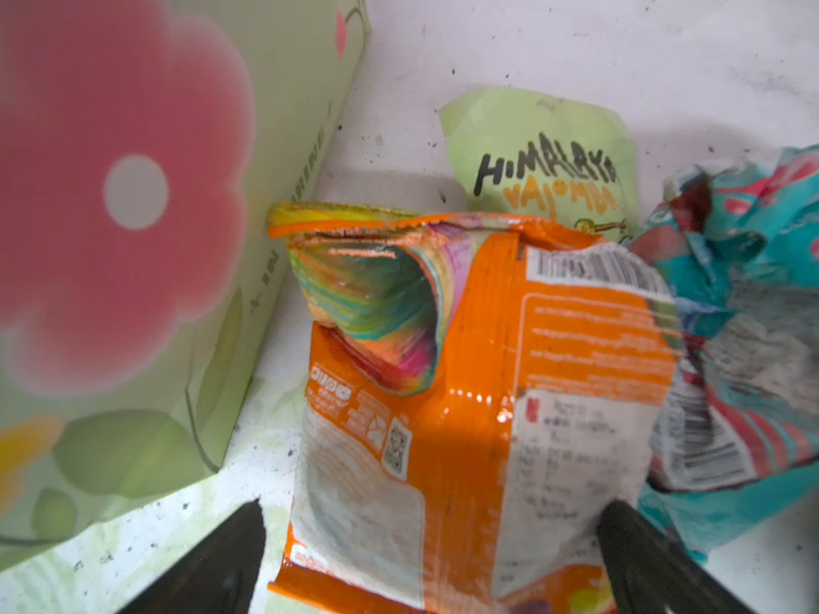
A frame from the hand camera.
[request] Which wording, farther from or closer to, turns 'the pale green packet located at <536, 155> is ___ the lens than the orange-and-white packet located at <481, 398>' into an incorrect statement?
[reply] closer to
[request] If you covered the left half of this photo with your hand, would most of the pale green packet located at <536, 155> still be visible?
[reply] yes
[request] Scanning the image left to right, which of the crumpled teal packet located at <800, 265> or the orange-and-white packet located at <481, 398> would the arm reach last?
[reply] the crumpled teal packet
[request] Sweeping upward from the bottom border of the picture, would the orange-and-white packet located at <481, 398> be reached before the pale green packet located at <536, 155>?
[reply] yes
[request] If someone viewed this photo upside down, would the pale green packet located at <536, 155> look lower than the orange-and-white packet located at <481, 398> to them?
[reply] yes
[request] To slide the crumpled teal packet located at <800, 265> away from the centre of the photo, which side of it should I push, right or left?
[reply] left
